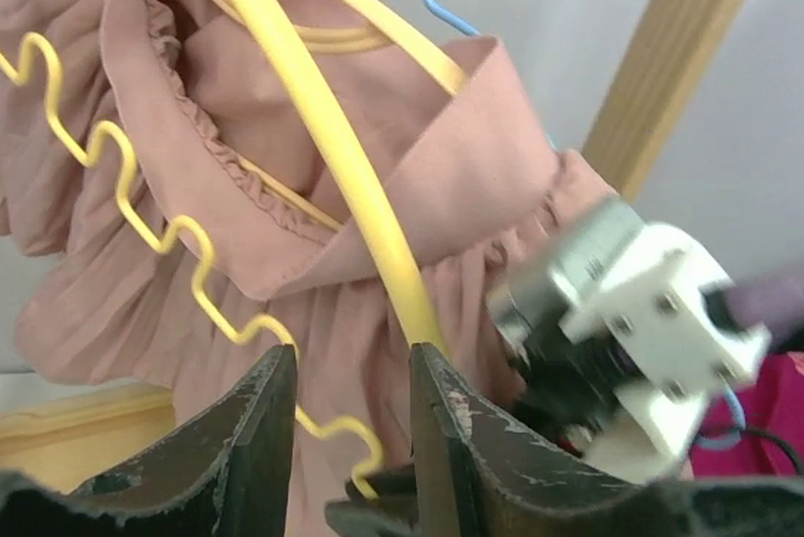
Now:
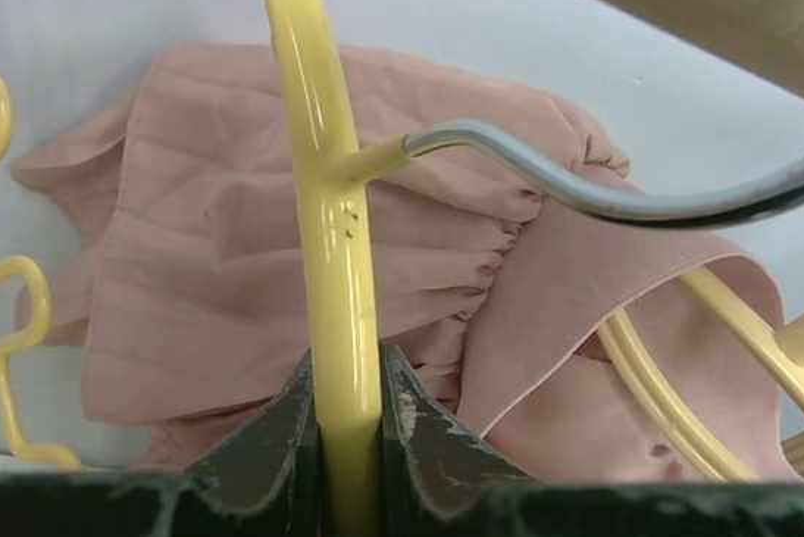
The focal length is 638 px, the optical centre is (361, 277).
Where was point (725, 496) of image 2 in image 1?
on the gripper
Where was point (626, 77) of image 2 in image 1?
out of view
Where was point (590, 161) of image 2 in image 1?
out of view
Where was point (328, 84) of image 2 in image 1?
out of view
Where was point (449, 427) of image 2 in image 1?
on the gripper
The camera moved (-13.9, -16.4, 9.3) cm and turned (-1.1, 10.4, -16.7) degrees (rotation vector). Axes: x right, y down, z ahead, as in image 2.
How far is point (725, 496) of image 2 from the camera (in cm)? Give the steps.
Match in image 1: it moves with the camera, so can't triangulate
Estimated depth ≈ 3.5 cm
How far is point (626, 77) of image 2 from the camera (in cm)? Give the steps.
Match in image 1: out of view, so can't triangulate
Estimated depth ≈ 29.9 cm
